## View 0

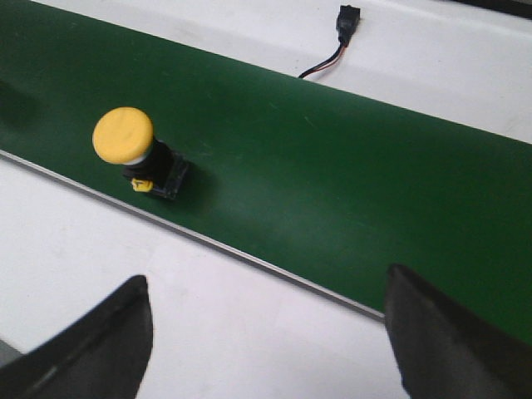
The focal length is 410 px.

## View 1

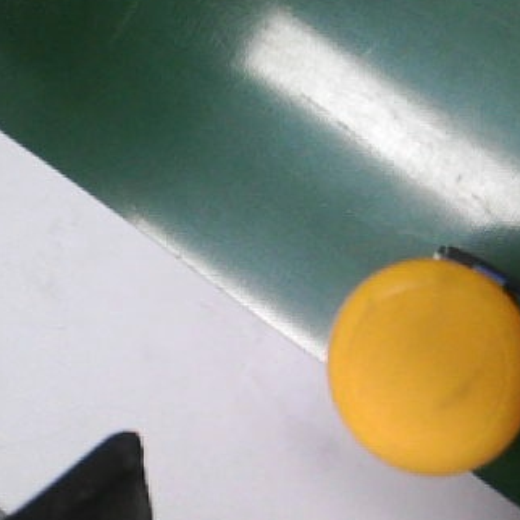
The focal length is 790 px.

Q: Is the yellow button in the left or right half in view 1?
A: right
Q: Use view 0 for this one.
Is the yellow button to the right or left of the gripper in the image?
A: left
